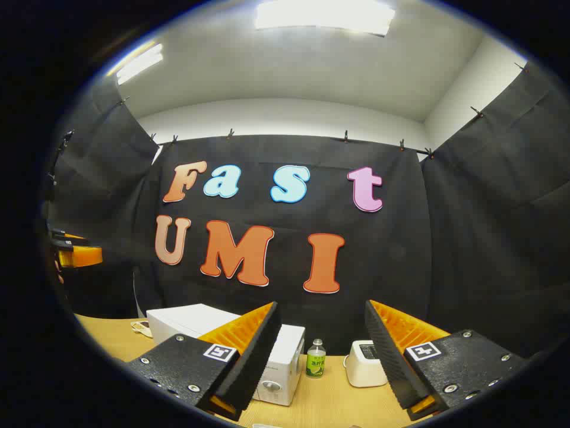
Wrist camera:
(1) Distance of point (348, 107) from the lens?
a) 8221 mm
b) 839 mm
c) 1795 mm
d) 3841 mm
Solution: c
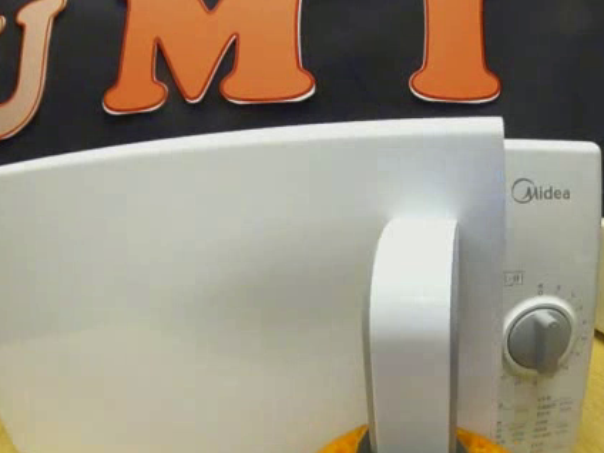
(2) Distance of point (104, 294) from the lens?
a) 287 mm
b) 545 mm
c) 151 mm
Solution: c
